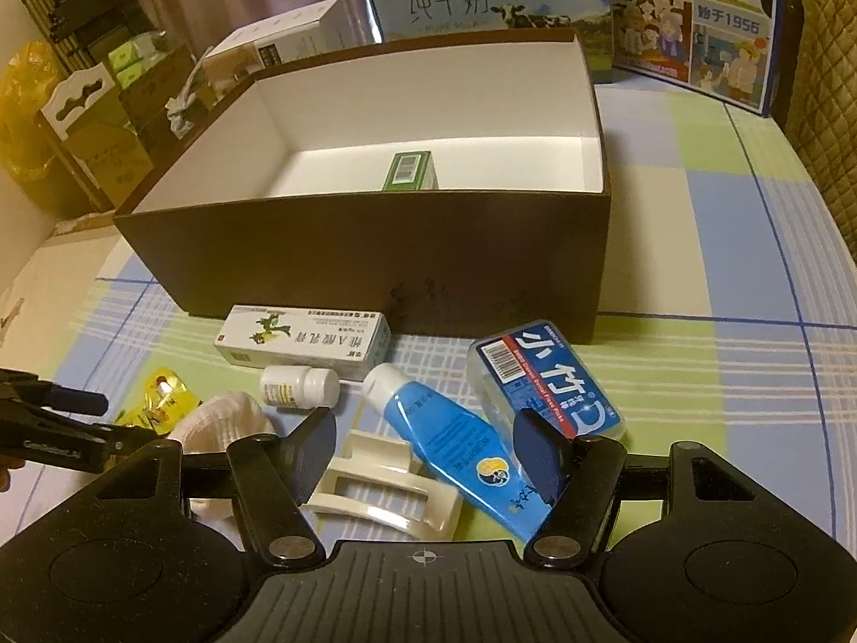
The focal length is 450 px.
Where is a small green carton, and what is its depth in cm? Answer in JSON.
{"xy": [413, 170], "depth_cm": 32.8}
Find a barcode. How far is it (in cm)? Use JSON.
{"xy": [500, 355], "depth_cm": 23.7}
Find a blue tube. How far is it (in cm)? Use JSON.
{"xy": [453, 440], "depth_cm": 23.6}
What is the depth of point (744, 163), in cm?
34.6
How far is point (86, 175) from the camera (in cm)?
112.7
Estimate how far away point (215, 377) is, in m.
0.320
